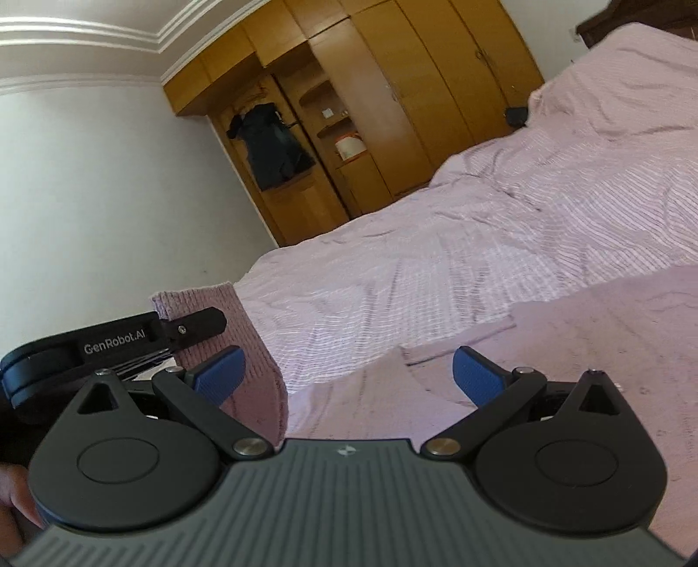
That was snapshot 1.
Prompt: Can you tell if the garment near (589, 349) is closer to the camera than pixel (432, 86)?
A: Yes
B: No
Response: A: Yes

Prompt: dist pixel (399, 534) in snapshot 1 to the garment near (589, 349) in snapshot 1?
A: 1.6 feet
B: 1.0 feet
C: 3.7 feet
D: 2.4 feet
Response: B: 1.0 feet

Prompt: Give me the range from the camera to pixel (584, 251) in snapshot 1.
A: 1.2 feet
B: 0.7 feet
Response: A: 1.2 feet

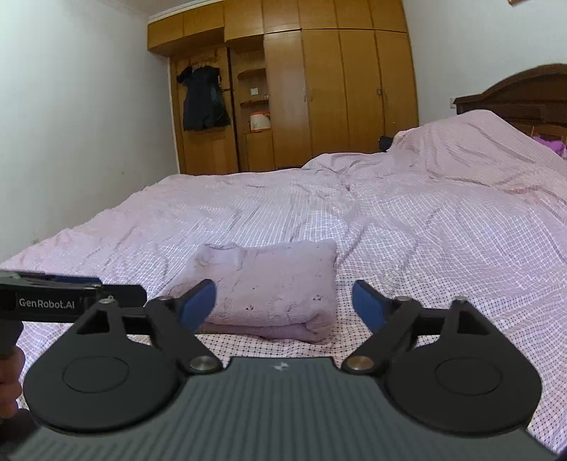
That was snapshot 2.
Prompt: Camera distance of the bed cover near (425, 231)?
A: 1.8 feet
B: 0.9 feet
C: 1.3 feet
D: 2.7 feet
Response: A: 1.8 feet

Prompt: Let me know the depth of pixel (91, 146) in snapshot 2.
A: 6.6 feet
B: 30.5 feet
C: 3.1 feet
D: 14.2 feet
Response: A: 6.6 feet

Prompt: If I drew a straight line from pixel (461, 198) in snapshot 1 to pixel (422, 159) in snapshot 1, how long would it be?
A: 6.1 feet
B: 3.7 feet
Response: A: 6.1 feet

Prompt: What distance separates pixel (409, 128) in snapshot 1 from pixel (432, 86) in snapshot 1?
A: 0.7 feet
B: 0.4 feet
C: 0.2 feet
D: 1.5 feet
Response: D: 1.5 feet

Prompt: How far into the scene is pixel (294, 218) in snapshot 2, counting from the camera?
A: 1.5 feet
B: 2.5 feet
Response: B: 2.5 feet

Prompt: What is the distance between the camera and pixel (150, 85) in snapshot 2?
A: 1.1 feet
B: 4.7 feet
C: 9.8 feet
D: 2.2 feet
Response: C: 9.8 feet

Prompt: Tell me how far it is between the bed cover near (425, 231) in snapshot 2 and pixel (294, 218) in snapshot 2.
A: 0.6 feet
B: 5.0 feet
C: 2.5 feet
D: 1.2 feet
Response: D: 1.2 feet

